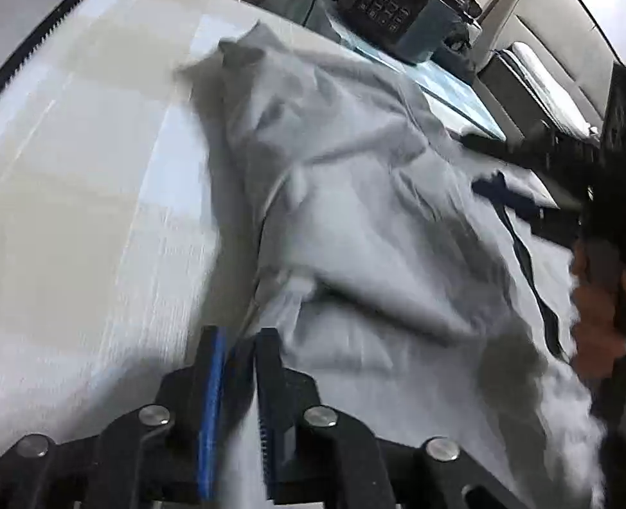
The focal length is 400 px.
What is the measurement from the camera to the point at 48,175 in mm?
127

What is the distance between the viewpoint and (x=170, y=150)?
0.171 metres

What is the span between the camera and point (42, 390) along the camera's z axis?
0.298 ft

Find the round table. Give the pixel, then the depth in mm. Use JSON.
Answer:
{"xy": [7, 193], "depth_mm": 113}

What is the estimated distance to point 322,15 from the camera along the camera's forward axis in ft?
2.609

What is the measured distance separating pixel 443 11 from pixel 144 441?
0.945 m

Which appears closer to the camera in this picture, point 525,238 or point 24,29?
point 525,238

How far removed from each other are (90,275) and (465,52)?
1.349 m

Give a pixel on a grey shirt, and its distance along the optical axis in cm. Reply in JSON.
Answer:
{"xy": [354, 193], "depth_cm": 20.9}

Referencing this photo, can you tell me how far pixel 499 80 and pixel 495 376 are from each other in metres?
2.404

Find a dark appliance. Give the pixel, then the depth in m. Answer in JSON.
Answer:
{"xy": [400, 0], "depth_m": 0.714}

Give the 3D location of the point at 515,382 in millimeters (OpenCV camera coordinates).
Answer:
(126, 77, 209)

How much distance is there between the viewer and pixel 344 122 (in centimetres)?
22.3

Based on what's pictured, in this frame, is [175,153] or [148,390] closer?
[148,390]

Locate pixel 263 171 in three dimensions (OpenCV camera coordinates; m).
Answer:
(-0.022, -0.038, 0.179)

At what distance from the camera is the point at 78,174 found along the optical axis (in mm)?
136

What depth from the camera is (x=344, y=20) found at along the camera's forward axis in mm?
810

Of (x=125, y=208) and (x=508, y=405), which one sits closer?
(x=125, y=208)

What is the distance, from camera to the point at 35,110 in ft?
0.452

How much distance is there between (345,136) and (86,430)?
192 mm
